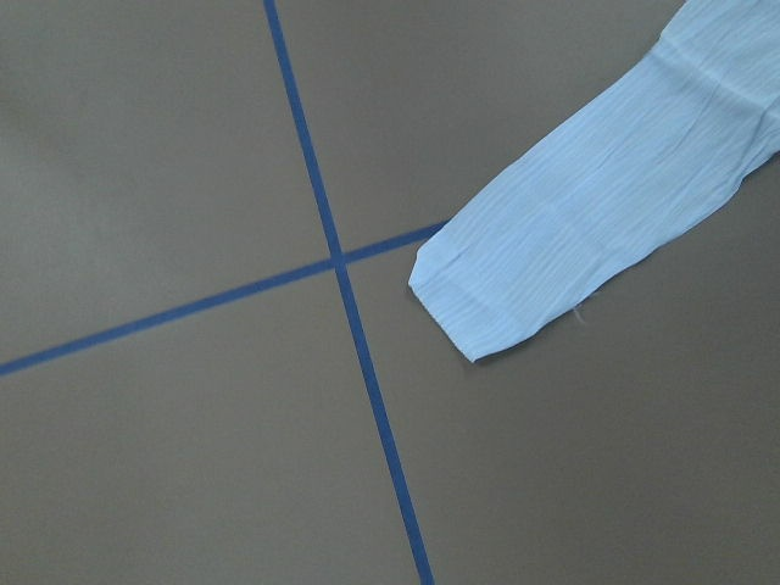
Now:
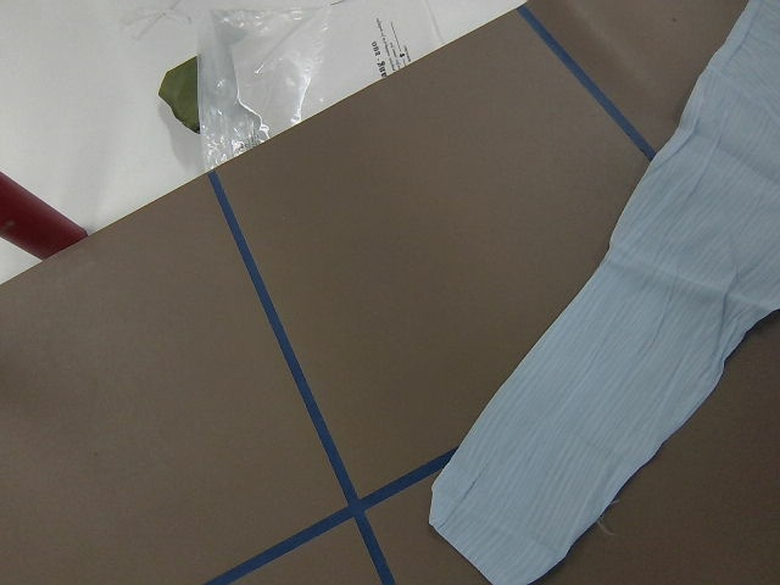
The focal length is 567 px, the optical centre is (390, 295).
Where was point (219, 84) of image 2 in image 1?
out of view
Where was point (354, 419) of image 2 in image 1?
[349, 176]
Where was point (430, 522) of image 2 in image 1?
[410, 283]
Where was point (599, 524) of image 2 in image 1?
[574, 312]
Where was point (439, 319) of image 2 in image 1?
[458, 88]
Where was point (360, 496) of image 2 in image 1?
[343, 250]
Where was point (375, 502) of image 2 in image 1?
[358, 258]
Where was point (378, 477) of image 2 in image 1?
[365, 234]
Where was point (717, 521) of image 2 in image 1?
[690, 326]
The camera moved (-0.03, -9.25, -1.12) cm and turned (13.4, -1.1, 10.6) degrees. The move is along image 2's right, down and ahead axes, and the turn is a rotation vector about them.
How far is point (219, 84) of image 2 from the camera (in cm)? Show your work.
Match in image 1: out of view, so can't triangulate
Depth by eye ≈ 77.2 cm
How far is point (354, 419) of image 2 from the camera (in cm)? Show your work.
Match in image 1: (349, 176)
Lens distortion: small
With the camera's turn undone = (349, 176) rotated by (-13.4, 1.1, -10.6) degrees = (352, 318)
Parallax in y = 318 - 419 = -101 px
Pixels from centre = 318 - 295 = 23 px
Depth = (focal length · move down - pixels from centre · move ahead) / parallax = (567 · (-9.25) - 23 · (-1.12)) / (-101) = (-5244.75 - (-25.76)) / (-101) = -5218.99 / (-101) = 51.7 cm
